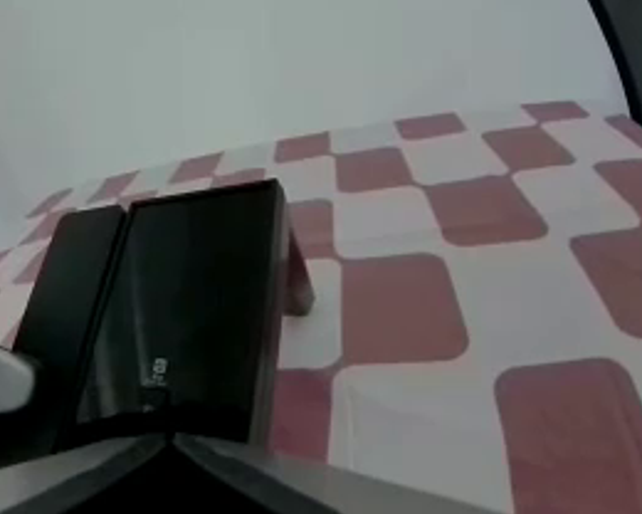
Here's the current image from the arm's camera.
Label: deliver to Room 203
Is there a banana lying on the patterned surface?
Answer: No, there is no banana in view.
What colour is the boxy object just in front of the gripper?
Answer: The boxy object in front of the gripper is black.
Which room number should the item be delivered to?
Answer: Room 203
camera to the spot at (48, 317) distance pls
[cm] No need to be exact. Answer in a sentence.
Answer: The camera is separated from the spot at (48, 317) by 13 cm.
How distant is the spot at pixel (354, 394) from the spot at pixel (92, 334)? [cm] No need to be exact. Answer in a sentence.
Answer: The distance of the spot at pixel (92, 334) from the spot at pixel (354, 394) is about 12 cm.
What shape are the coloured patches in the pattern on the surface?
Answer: Squares with rounded corners
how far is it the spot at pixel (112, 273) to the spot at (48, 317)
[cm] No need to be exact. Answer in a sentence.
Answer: The 3D distance between the spot at pixel (112, 273) and the spot at (48, 317) comes to 4 cm.
